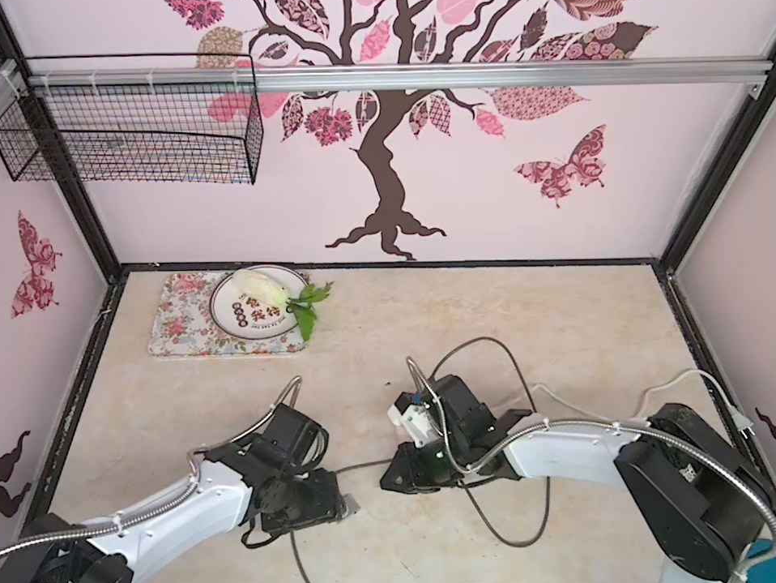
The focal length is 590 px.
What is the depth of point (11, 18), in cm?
87.7
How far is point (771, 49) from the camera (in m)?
0.934
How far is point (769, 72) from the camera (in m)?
0.936
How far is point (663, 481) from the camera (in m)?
0.496
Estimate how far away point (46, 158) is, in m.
1.037
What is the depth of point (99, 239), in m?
1.171
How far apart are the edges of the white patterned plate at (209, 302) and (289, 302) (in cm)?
16.0
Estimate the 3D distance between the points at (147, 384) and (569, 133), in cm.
88.5
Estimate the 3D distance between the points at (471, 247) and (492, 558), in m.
0.643
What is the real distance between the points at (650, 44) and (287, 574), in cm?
98.6
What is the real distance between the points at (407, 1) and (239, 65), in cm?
28.1
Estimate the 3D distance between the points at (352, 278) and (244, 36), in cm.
49.6
